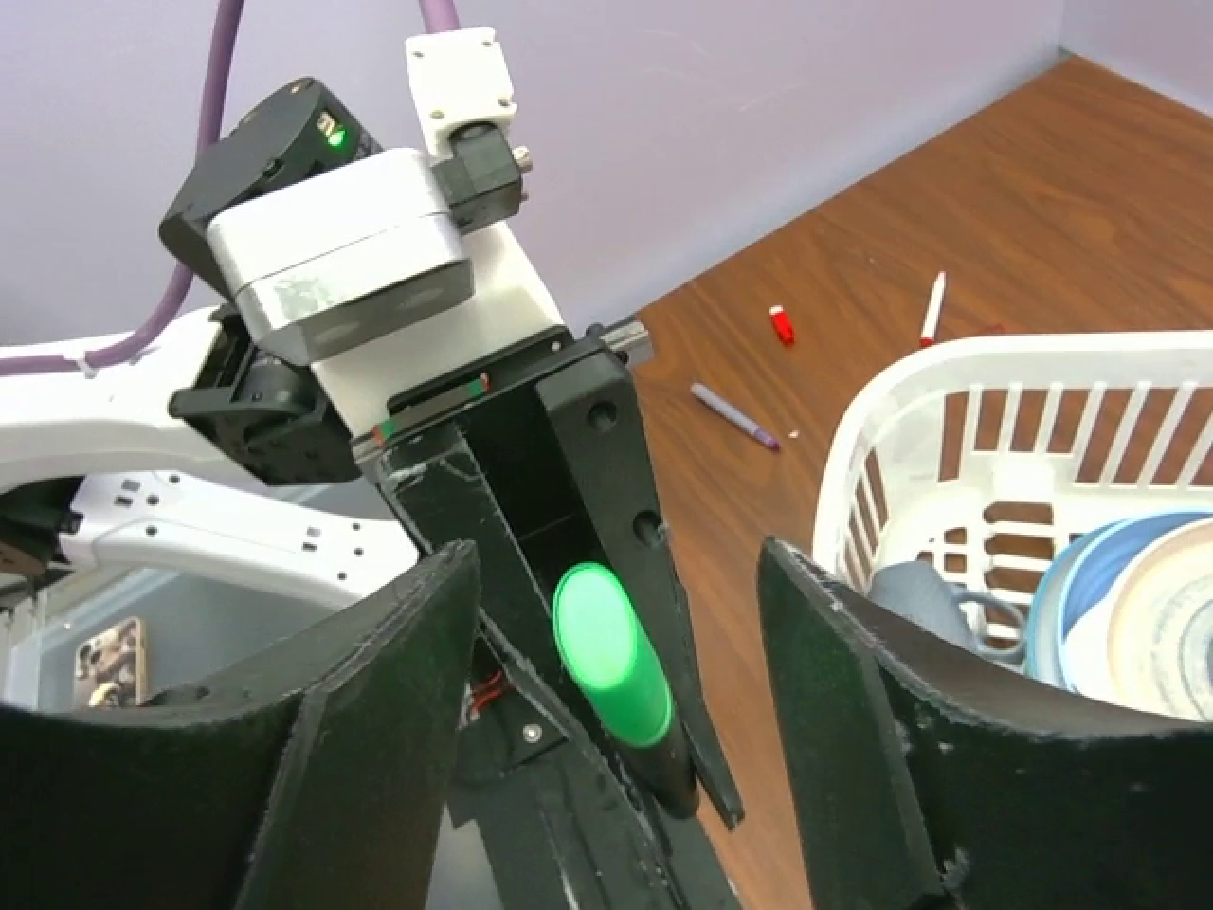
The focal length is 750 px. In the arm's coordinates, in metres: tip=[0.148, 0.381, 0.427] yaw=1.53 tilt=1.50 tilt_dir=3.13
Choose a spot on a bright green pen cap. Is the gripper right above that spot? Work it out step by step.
Bright green pen cap: pixel (609, 655)
Going straight down, the gripper lands at: (675, 646)
Error right in the picture ≈ 0.001 m
Error up in the picture ≈ -0.022 m
Picture right, in the arm's axes = (cos(yaw), sin(yaw)) = (cos(1.53), sin(1.53)) = (0.041, 0.999)
Picture up, in the arm's axes = (-sin(yaw), cos(yaw)) = (-0.999, 0.041)
Move = error right × picture right + error up × picture up = 0.001 × (0.041, 0.999) + (-0.022) × (-0.999, 0.041) = (0.022, 0.000) m
Target = tip + move = (0.148, 0.381) + (0.022, 0.000) = (0.170, 0.381) m
Distance to move = √(0.022² + 0.000²) = 0.022 m
Lined up (within 0.02 m)? 0.022 ≥ 0.02, so no
